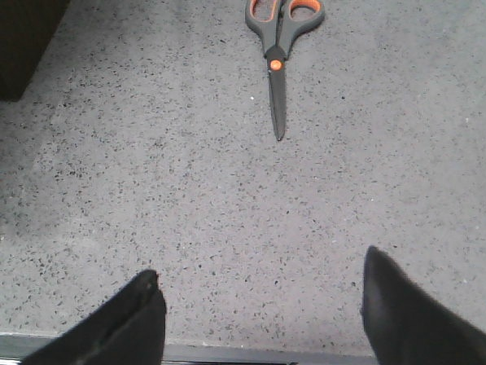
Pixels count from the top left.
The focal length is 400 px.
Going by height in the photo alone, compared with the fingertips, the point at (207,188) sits higher.
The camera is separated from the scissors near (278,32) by 0.393 meters.
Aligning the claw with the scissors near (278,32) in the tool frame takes 0.014 meters right and 0.074 meters up.
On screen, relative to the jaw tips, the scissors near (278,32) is higher.
